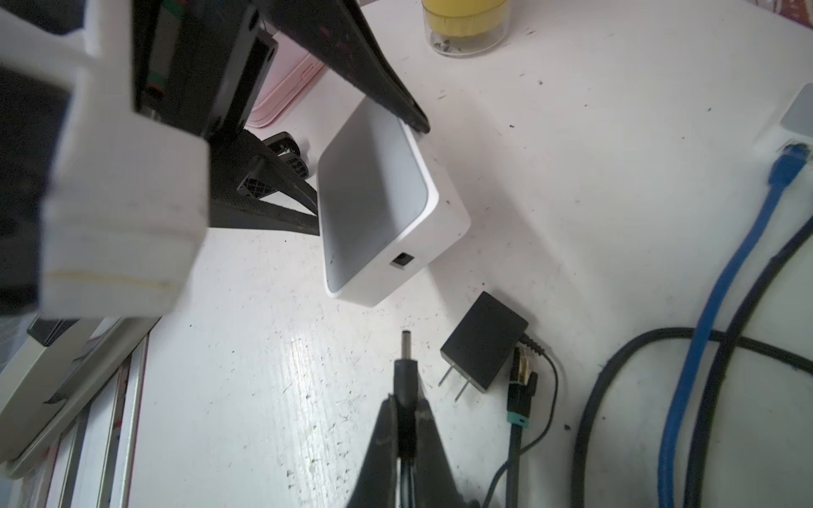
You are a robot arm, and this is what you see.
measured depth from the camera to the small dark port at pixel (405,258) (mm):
119
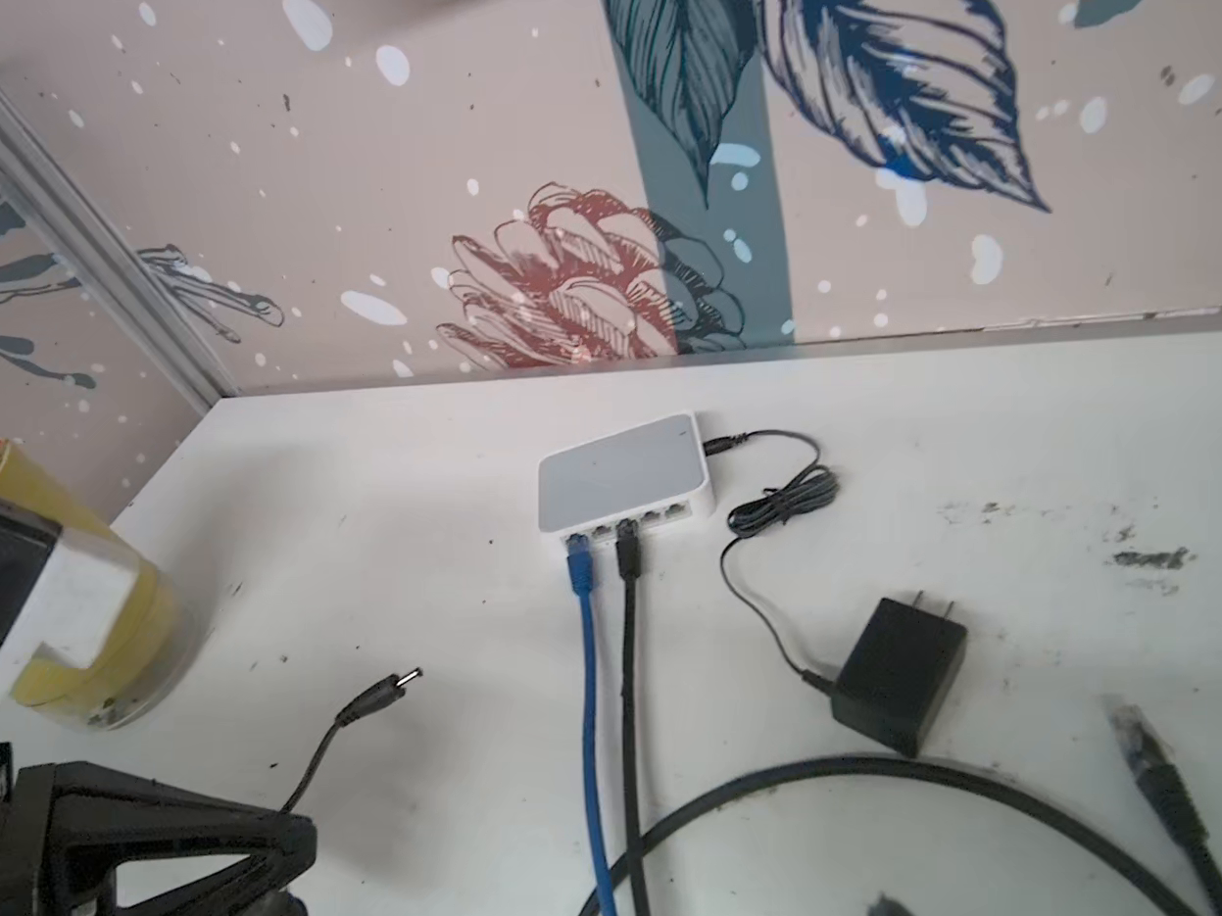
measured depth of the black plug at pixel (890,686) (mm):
258
